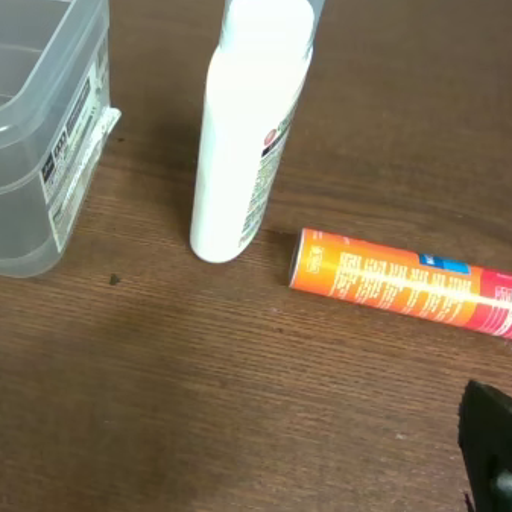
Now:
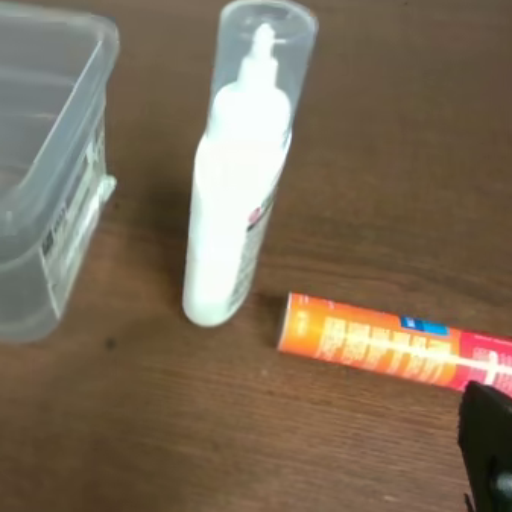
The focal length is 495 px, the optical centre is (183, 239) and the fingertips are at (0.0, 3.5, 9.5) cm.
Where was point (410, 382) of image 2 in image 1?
[426, 322]
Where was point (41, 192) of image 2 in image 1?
[40, 105]
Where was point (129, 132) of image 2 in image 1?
[134, 67]
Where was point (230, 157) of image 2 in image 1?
[246, 71]
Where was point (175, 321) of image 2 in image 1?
[182, 257]
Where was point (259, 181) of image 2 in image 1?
[277, 98]
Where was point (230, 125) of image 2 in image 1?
[247, 34]
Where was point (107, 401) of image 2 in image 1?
[111, 337]
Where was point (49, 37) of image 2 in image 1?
out of view
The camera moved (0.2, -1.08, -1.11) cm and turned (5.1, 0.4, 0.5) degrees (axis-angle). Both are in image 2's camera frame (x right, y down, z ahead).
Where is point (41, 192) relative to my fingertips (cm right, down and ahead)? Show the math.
In image 1: (40, 105)
Lens distortion: small
Without the rotation = (40, 105) rotated by (-5.1, -0.4, -0.5) degrees = (38, 152)
Parallax in y = 152 - 192 = -40 px
Pixels from centre = 152 - 239 = -87 px
Depth = (focal length * move down - pixels from centre * move ahead) / parallax = (495 * (-1.08) - (-87) * (-1.11)) / (-40) = (-534.6 - 96.57) / (-40) = -631.17 / (-40) = 15.8 cm
Right of the camera = (x - centre x) * depth / focal length = (41 - 183) * 15.8 / 495 = -4.5 cm
Down from the camera = (y - centre y) * depth / focal length = (192 - 239) * 15.8 / 495 = -1.5 cm
Offset = (right, down, depth) - fingertips = (-4.5, -1.5, 15.8) - (0.0, 3.5, 9.5) = (-4.5, -5.0, 6.3) cm
Would closing now pinch that exact spot? no
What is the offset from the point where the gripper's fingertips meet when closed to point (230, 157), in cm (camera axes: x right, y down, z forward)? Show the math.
In image 1: (246, 71)
Lens distortion: small
Without the rotation = (246, 71) rotated by (-5.1, -0.4, -0.5) degrees = (240, 118)
Parallax in y = 118 - 157 = -39 px
Pixels from centre = 118 - 239 = -121 px
Depth = (focal length * move down - pixels from centre * move ahead) / parallax = (495 * (-1.08) - (-121) * (-1.11)) / (-39) = (-534.6 - 134.31) / (-39) = -668.91 / (-39) = 17.2 cm
Right of the camera = (x - centre x) * depth / focal length = (230 - 183) * 17.2 / 495 = 1.6 cm
Down from the camera = (y - centre y) * depth / focal length = (157 - 239) * 17.2 / 495 = -2.8 cm
Offset = (right, down, depth) - fingertips = (1.6, -2.8, 17.2) - (0.0, 3.5, 9.5) = (1.6, -6.3, 7.7) cm
Would closing now pinch that exact spot? no
